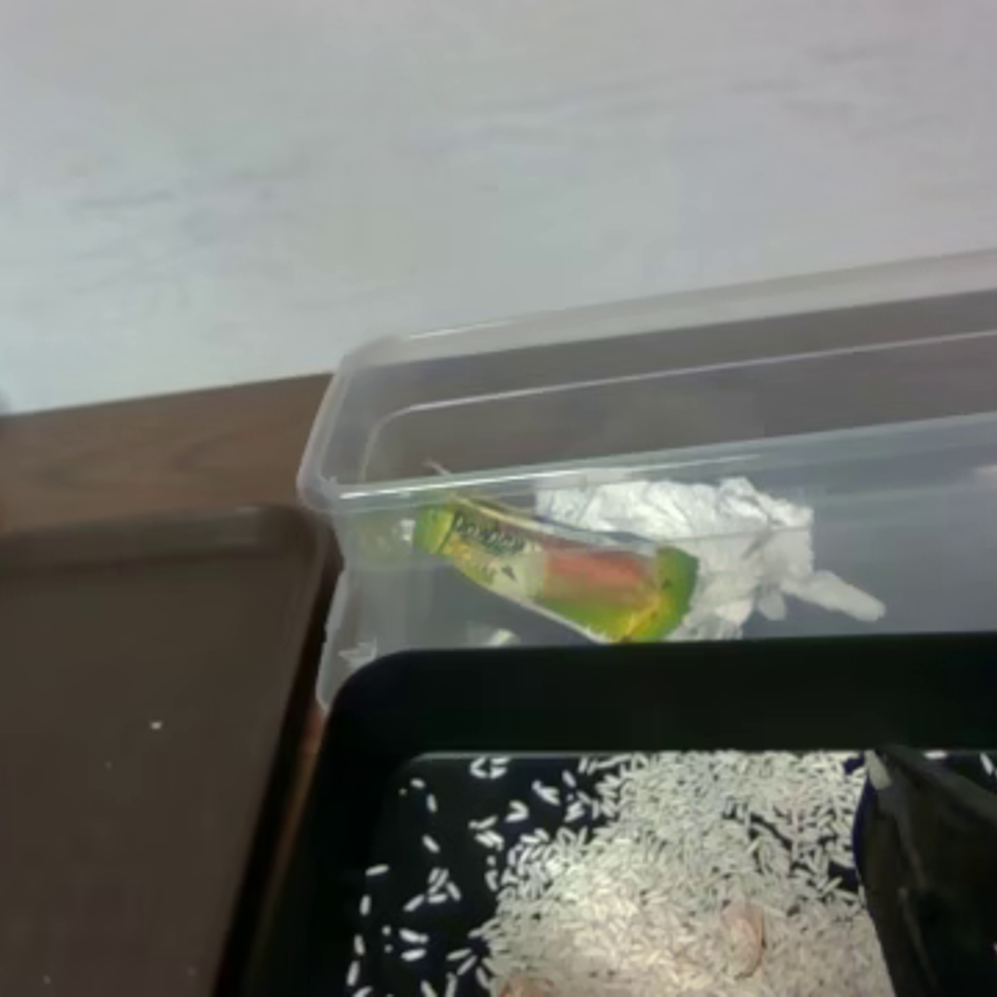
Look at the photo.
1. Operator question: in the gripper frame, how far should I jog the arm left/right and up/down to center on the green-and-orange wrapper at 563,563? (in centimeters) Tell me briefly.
Go 5.4 cm to the right and 7.9 cm down.
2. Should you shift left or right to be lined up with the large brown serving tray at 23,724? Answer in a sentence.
The lateral correction needed for the large brown serving tray at 23,724 is to the left.
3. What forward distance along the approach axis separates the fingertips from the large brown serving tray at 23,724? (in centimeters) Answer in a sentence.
Depth-wise, along the approach, the large brown serving tray at 23,724 lies in front of the fingers by 22.4 cm.
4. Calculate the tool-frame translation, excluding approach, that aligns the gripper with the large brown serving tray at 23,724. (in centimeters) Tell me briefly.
It's 15.8 cm to the left and 16.9 cm down.
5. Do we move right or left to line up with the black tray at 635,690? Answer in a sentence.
Measured against the claw, the black tray at 635,690 lies right.
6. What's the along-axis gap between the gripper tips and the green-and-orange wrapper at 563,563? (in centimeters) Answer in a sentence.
The green-and-orange wrapper at 563,563 lies ahead of the gripper tips, along the gripper axis, by 20.1 cm.
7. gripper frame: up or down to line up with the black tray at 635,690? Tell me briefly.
Go down.
